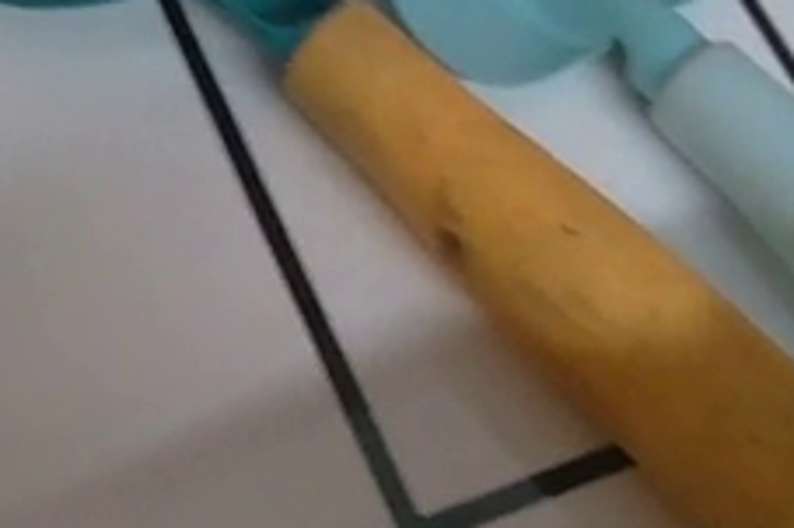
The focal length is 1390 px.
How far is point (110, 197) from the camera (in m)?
0.193
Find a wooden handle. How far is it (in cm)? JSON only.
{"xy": [725, 424], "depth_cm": 17.4}
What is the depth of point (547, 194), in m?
0.185
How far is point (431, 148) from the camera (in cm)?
18.9
